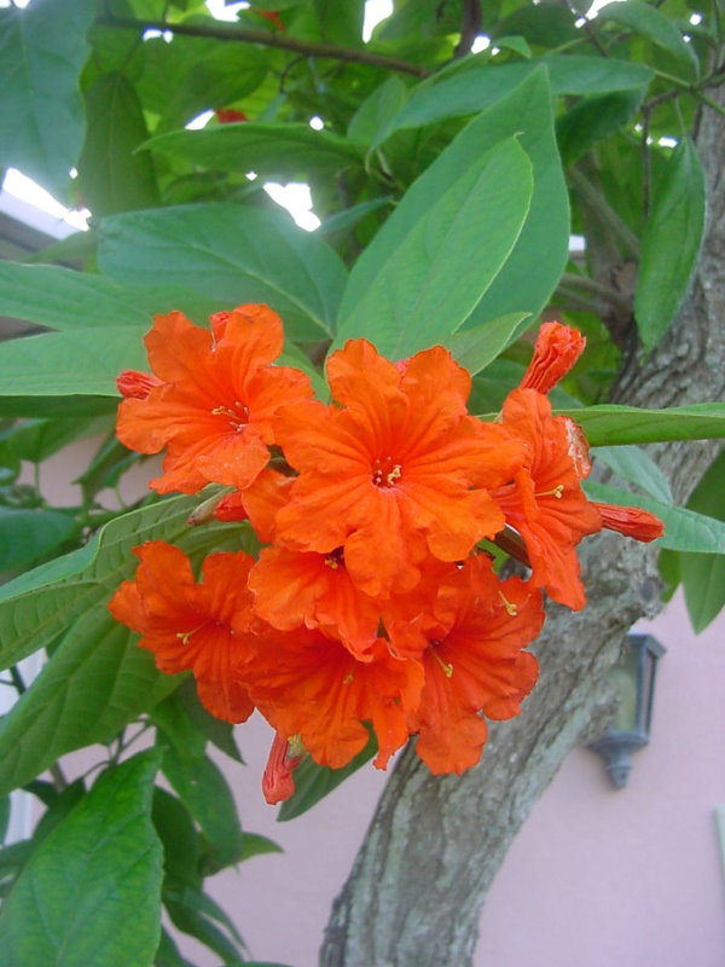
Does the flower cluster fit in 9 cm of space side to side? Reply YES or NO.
NO.
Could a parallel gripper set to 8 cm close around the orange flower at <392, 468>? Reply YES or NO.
YES.
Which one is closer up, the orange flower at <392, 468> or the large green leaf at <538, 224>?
orange flower
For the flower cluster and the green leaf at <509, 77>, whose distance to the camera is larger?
green leaf
